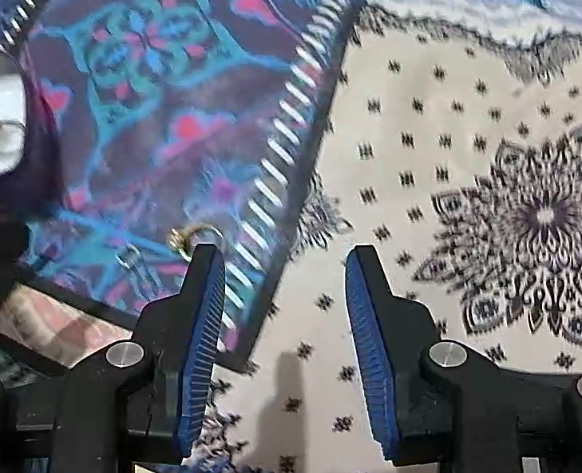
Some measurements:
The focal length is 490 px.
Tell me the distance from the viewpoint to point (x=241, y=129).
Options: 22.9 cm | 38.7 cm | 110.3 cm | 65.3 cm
22.9 cm

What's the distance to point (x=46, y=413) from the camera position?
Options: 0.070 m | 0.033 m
0.070 m

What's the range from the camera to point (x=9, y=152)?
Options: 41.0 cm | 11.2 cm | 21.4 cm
21.4 cm

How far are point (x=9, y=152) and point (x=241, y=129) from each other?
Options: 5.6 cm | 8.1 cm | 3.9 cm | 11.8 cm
11.8 cm

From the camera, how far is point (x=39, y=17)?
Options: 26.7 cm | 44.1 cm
26.7 cm

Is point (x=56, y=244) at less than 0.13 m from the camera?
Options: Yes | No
No

